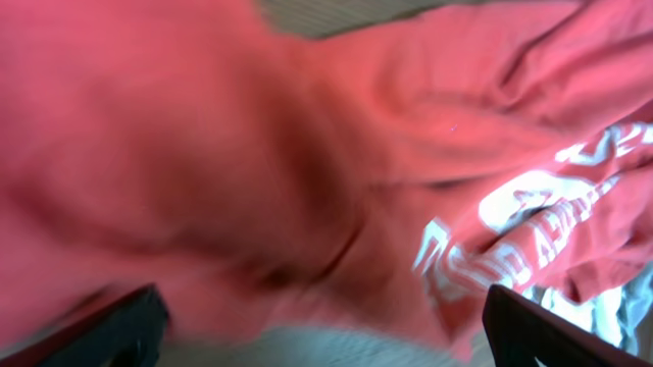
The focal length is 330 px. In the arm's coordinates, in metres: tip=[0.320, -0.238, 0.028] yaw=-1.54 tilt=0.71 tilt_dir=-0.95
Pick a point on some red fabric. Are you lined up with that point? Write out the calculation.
Red fabric: at (311, 179)
Going straight down, the gripper lands at: (262, 262)
Gap right in the image ≈ 0.021 m
Gap up in the image ≈ 0.031 m
Image right, in the arm's axes = (cos(yaw), sin(yaw)) = (cos(-1.54), sin(-1.54)) = (0.031, -1.000)
Image up, in the arm's axes = (-sin(yaw), cos(yaw)) = (1.000, 0.031)
Move = gap right * image right + gap up * image up = 0.021 * (0.031, -1.000) + 0.031 * (1.000, 0.031) = (0.032, -0.020) m
Goal = tip + move = (0.320, -0.238) + (0.032, -0.020) = (0.352, -0.258) m
Distance to move = sqrt(0.032^2 + (-0.020)^2) = 0.038 m
Lined up (within 0.02 m)? 0.038 >= 0.02, so no
